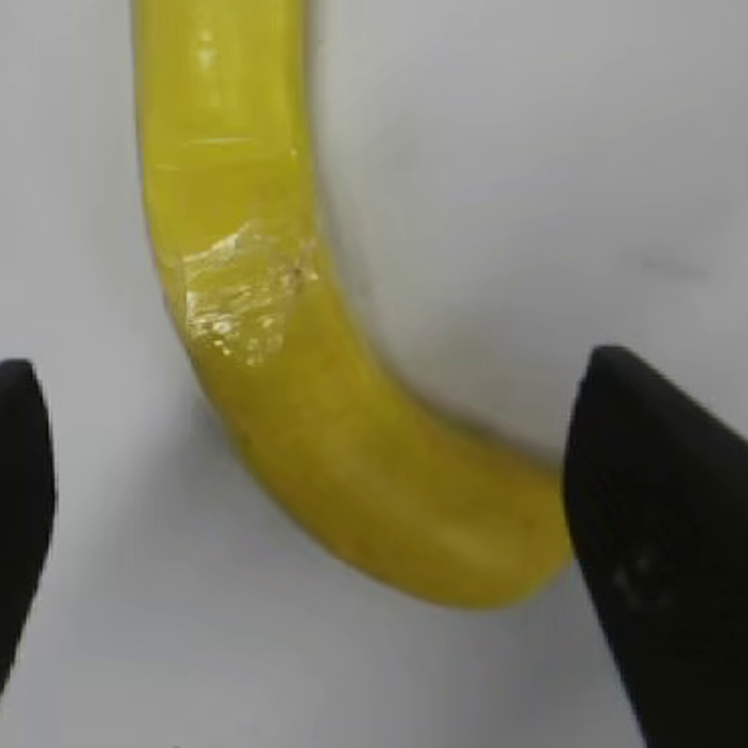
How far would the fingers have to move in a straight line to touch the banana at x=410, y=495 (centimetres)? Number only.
7.5

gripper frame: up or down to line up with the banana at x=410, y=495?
down

